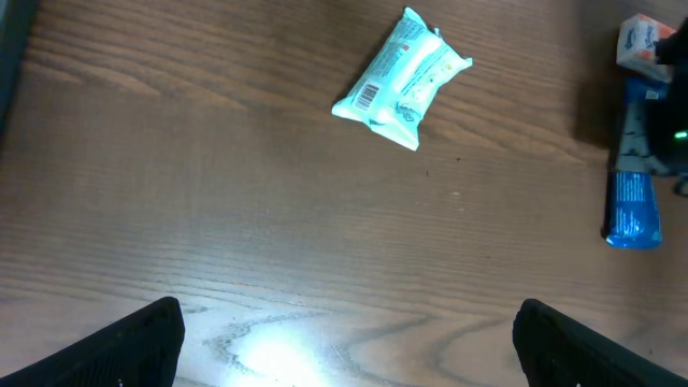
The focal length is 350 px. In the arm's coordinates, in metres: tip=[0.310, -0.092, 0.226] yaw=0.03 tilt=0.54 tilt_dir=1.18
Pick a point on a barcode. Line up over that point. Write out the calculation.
Barcode: at (363, 101)
Spot straight below the gripper: (286, 237)
Error right in the picture ~ 0.065 m
Error up in the picture ~ 0.122 m
Picture right, in the arm's axes = (cos(yaw), sin(yaw)) = (cos(0.03), sin(0.03)) = (1.000, 0.030)
Picture up, in the arm's axes = (-sin(yaw), cos(yaw)) = (-0.030, 1.000)
Move = error right * picture right + error up * picture up = 0.065 * (1.000, 0.030) + 0.122 * (-0.030, 1.000) = (0.061, 0.124) m
New position = tip + move = (0.310, -0.092) + (0.061, 0.124) = (0.371, 0.032) m
Length of the move = sqrt(0.061**2 + 0.124**2) = 0.138 m
Lined up before the move (within 0.02 m)? 0.138 >= 0.02, so no
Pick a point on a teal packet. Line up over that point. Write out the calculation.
Teal packet: at (416, 63)
Spot straight below the gripper: (286, 237)
Error right in the picture ~ 0.114 m
Error up in the picture ~ 0.160 m
Picture right, in the arm's axes = (cos(yaw), sin(yaw)) = (cos(0.03), sin(0.03)) = (1.000, 0.030)
Picture up, in the arm's axes = (-sin(yaw), cos(yaw)) = (-0.030, 1.000)
Move = error right * picture right + error up * picture up = 0.114 * (1.000, 0.030) + 0.160 * (-0.030, 1.000) = (0.109, 0.163) m
New position = tip + move = (0.310, -0.092) + (0.109, 0.163) = (0.419, 0.071) m
Length of the move = sqrt(0.109**2 + 0.163**2) = 0.196 m
Lined up before the move (within 0.02 m)? 0.196 >= 0.02, so no
